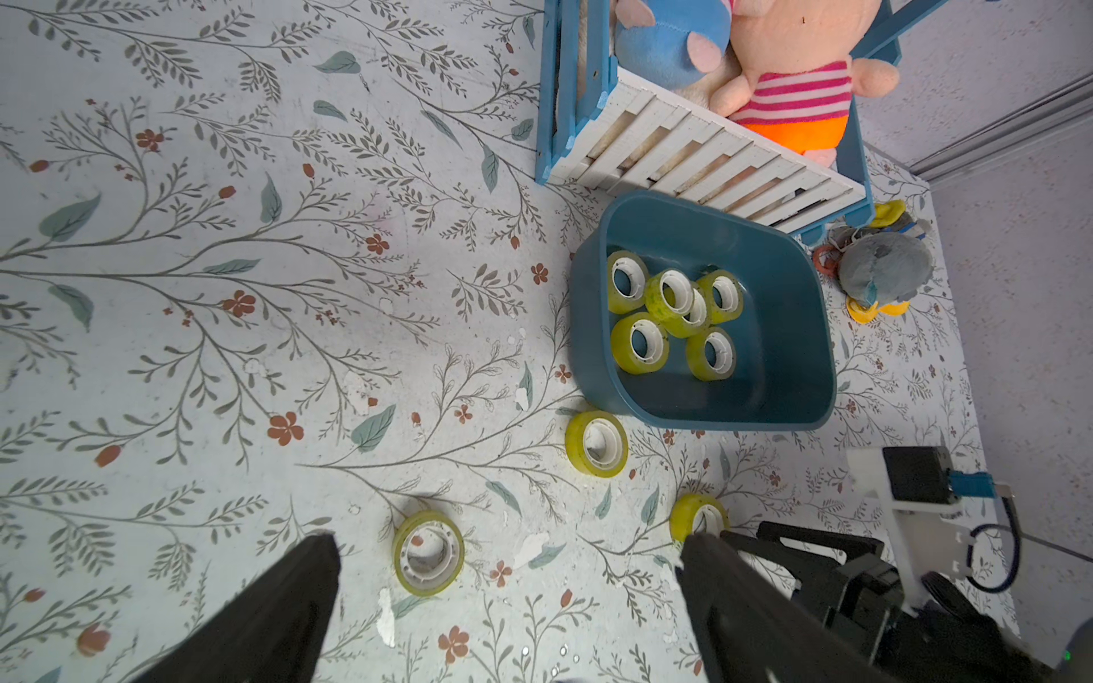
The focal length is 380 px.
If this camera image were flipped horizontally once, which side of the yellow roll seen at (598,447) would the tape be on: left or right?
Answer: Right.
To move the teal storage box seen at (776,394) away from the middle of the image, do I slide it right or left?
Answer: Right.
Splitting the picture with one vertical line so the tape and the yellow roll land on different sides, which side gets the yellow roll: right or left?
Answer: Right.
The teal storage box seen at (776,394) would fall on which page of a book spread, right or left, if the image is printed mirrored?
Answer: Left.
